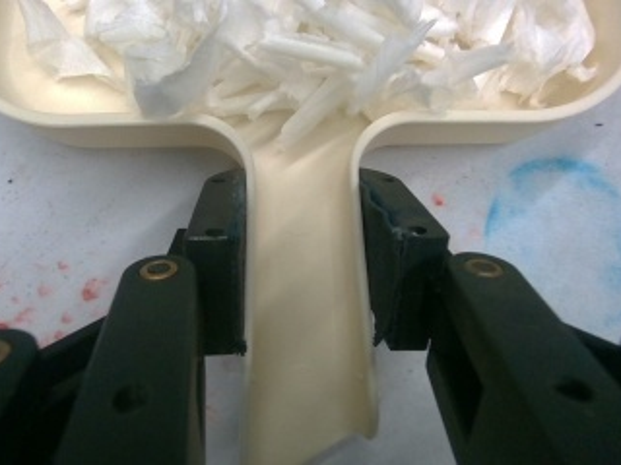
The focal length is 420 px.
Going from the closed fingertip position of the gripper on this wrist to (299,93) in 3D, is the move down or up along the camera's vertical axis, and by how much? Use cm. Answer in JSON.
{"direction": "up", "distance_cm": 2.8}

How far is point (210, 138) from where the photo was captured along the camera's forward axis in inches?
3.86

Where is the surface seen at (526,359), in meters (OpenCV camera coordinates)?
(0.025, 0.015, 0.051)

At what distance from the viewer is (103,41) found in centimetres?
10.2

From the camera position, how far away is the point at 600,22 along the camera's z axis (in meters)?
0.110

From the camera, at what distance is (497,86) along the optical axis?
0.110 metres

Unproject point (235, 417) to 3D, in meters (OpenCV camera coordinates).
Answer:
(-0.019, 0.047, 0.106)

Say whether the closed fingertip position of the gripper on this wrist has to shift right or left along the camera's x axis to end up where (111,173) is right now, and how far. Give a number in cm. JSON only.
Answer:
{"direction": "left", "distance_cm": 5.2}

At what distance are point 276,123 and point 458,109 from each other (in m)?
0.045

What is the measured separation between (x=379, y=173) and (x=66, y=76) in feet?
0.276

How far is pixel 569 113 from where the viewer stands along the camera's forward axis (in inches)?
3.93

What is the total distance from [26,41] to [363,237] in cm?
10.2

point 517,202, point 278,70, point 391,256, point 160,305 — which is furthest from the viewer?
point 517,202

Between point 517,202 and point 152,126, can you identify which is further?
point 517,202

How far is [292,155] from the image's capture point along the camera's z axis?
0.105 metres

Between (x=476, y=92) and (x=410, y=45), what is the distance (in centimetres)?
2.4

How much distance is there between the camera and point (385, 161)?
116 millimetres

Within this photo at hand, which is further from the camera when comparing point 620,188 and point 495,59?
point 620,188

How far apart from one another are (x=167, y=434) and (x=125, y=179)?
0.304ft

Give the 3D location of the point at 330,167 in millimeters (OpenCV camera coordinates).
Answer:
(5, -16, 105)

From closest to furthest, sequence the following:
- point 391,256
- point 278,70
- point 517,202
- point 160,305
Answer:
point 160,305 < point 391,256 < point 278,70 < point 517,202

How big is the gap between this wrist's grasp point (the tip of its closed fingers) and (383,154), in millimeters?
29

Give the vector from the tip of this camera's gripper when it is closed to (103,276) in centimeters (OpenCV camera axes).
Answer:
(-5.2, 1.6, 0.2)

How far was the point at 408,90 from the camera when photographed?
99 millimetres

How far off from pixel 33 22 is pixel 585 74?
140 mm

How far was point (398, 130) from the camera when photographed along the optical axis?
102 mm

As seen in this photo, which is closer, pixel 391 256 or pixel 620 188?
pixel 391 256
